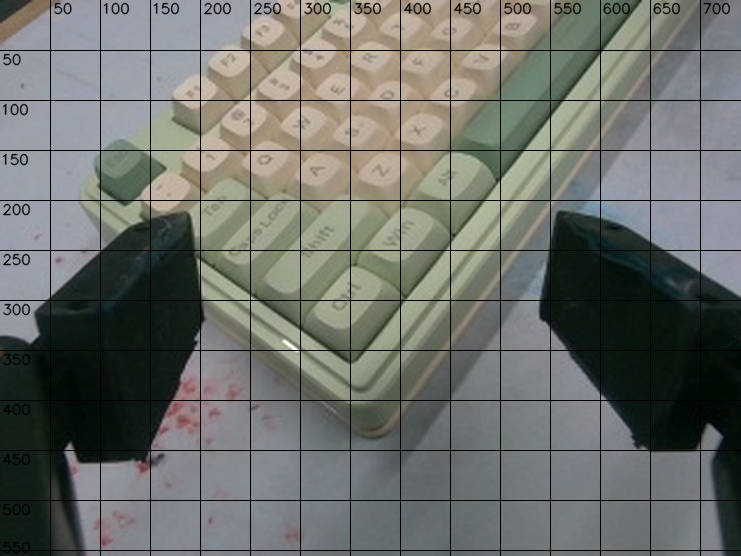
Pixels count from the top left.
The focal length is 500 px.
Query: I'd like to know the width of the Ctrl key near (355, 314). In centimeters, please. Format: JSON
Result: {"value_cm": 1.7}
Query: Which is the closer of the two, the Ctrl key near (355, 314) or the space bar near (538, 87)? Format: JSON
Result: {"value": "Ctrl key"}
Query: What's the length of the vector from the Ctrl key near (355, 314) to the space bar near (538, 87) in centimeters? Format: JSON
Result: {"value_cm": 9.4}
